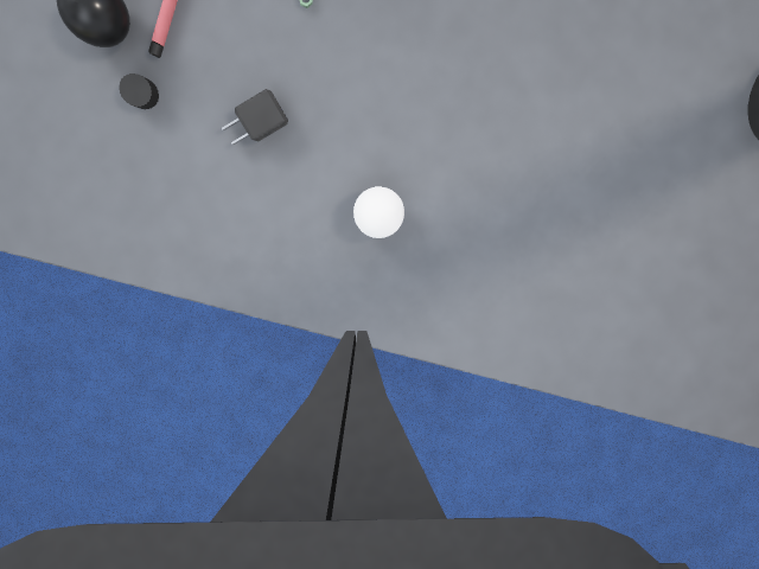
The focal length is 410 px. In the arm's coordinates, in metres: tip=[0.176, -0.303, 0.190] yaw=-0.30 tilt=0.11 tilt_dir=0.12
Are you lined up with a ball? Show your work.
Ball: pixel (378, 212)
Going straight down, the gripper lands at: (344, 250)
Offset right in the image ≈ 0.028 m
Offset up in the image ≈ 0.037 m
Image right, in the arm's axes = (cos(yaw), sin(yaw)) = (cos(-0.30), sin(-0.30)) = (0.955, -0.296)
Image up, in the arm's axes = (-sin(yaw), cos(yaw)) = (0.296, 0.955)
Move = offset right * image right + offset up * image up = 0.028 * (0.955, -0.296) + 0.037 * (0.296, 0.955) = (0.038, 0.027) m
Goal = tip + move = (0.176, -0.303) + (0.038, 0.027) = (0.214, -0.276) m
Length of the move = sqrt(0.038^2 + 0.027^2) = 0.047 m
Lined up (within 0.02 m)? 0.047 >= 0.02, so no
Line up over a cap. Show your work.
Cap: pixel (139, 91)
Going straight down, the gripper lands at: (344, 250)
Offset right in the image ≈ -0.150 m
Offset up in the image ≈ 0.130 m
Image right, in the arm's axes = (cos(yaw), sin(yaw)) = (cos(-0.30), sin(-0.30)) = (0.955, -0.296)
Image up, in the arm's axes = (-sin(yaw), cos(yaw)) = (0.296, 0.955)
Move = offset right * image right + offset up * image up = -0.150 * (0.955, -0.296) + 0.130 * (0.296, 0.955) = (-0.105, 0.169) m
Goal = tip + move = (0.176, -0.303) + (-0.105, 0.169) = (0.071, -0.134) m
Length of the move = sqrt((-0.105)^2 + 0.169^2) = 0.199 m
Lined up before moving (within 0.02 m)? 0.199 >= 0.02, so no
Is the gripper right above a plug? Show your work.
Plug: pixel (259, 116)
Going straight down, the gripper lands at: (344, 250)
Offset right in the image ≈ -0.063 m
Offset up in the image ≈ 0.111 m
Image right, in the arm's axes = (cos(yaw), sin(yaw)) = (cos(-0.30), sin(-0.30)) = (0.955, -0.296)
Image up, in the arm's axes = (-sin(yaw), cos(yaw)) = (0.296, 0.955)
Move = offset right * image right + offset up * image up = -0.063 * (0.955, -0.296) + 0.111 * (0.296, 0.955) = (-0.027, 0.125) m
Goal = tip + move = (0.176, -0.303) + (-0.027, 0.125) = (0.149, -0.178) m
Length of the move = sqrt((-0.027)^2 + 0.125^2) = 0.128 m
Lined up (within 0.02 m)? 0.128 >= 0.02, so no
